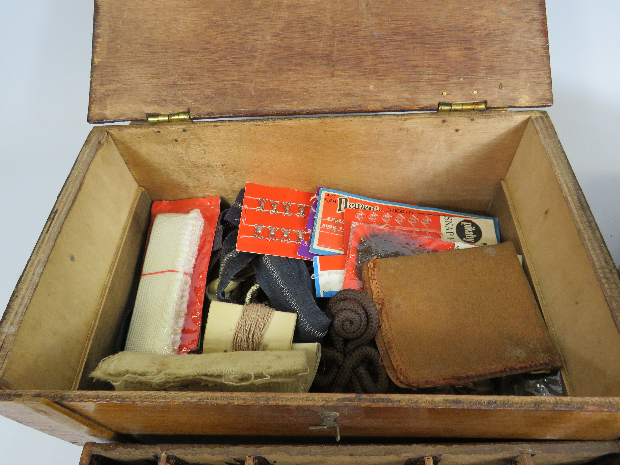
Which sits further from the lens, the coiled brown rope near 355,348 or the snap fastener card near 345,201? the snap fastener card
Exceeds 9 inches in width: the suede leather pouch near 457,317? no
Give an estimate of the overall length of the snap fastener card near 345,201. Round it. 5 inches
